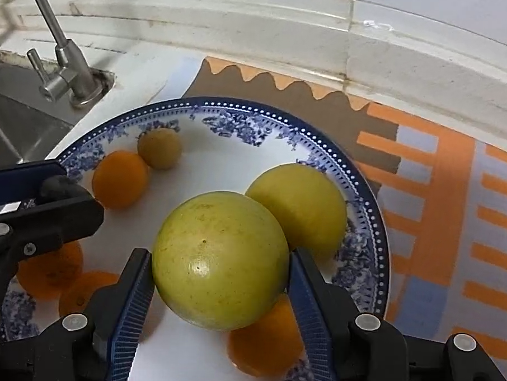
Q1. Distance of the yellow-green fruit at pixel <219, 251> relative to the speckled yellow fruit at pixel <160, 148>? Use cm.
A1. 11.4 centimeters.

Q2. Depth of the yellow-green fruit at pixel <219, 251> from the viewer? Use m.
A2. 0.101 meters.

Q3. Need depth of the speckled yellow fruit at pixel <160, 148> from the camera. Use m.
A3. 0.203 meters.

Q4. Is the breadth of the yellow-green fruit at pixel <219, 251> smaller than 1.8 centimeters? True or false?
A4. False.

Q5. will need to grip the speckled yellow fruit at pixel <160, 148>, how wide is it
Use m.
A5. 0.027 meters.

